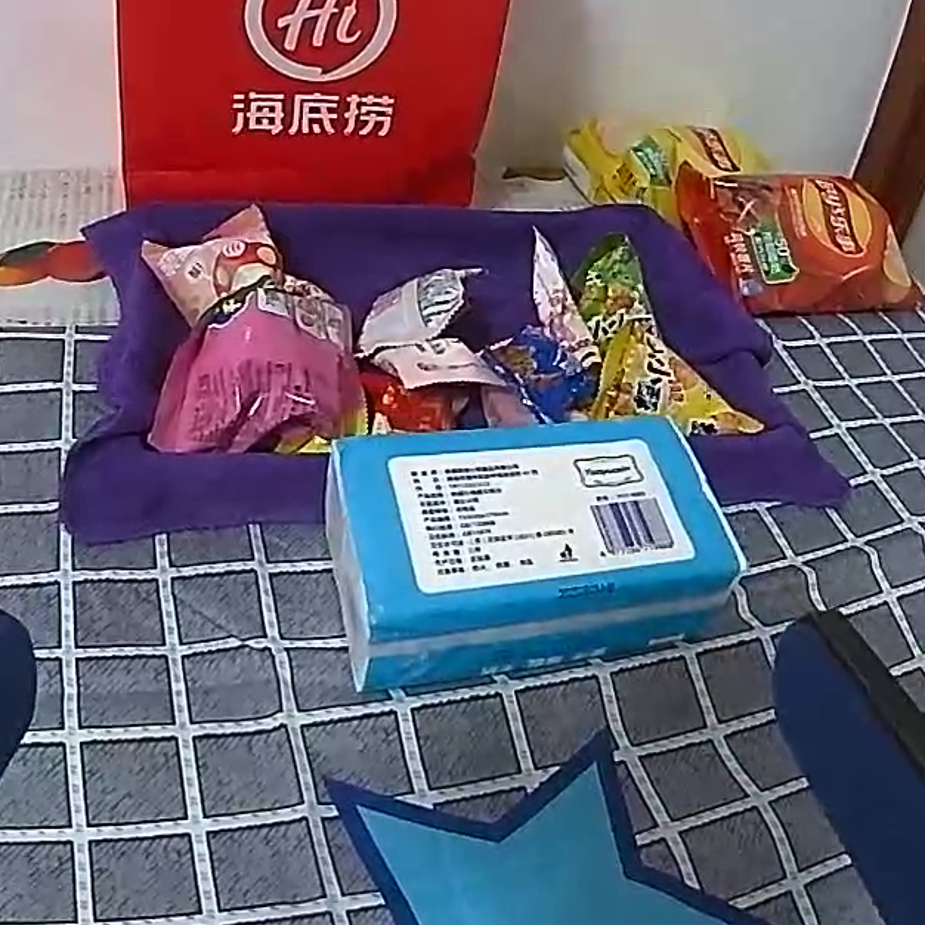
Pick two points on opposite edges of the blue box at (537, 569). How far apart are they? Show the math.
Real size ≈ 9.9 cm
Endpoints: (515, 427), (552, 663)
Apparent size = sqrt((552 - 515)^2 + (663 - 427)^2) = 239 px
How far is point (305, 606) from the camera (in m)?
0.369
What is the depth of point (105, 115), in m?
0.603
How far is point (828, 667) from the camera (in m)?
0.096
